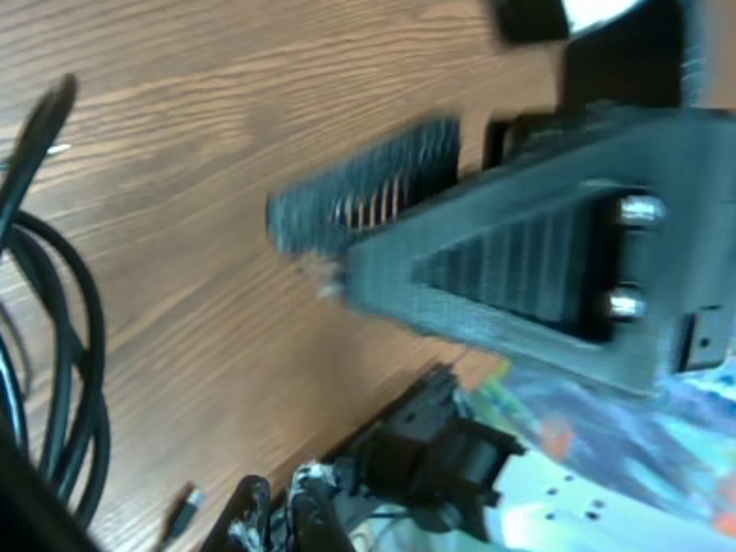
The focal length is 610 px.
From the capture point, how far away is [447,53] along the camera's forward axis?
0.744m

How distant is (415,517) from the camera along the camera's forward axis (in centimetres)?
48.8

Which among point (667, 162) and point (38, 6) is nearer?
point (667, 162)

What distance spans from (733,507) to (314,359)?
32.97 inches

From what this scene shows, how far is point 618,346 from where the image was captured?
0.142 meters

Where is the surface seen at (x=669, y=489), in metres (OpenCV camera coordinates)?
(0.512, 0.367, 1.108)

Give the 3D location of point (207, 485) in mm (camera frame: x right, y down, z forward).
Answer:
(-134, 174, 490)

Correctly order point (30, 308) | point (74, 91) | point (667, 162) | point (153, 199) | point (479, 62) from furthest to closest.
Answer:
point (479, 62) → point (153, 199) → point (74, 91) → point (30, 308) → point (667, 162)

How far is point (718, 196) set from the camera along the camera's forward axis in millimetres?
138

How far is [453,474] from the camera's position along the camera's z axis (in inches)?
19.03

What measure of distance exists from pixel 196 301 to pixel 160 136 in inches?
5.40

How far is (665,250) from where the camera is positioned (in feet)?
0.458

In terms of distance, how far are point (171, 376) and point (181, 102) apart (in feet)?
0.740

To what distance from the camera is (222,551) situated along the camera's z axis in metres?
0.066

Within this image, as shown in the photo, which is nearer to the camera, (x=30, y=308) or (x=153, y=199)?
(x=30, y=308)

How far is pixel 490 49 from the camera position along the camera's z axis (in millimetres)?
806

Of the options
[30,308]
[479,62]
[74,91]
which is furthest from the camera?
[479,62]

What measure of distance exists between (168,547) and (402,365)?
0.993 feet

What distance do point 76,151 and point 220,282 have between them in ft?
0.511

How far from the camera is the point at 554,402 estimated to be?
1189mm

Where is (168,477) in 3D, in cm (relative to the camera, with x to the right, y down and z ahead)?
(-15.9, 16.1, 46.6)

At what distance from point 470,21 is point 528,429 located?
2.643ft

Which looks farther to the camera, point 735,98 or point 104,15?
point 735,98
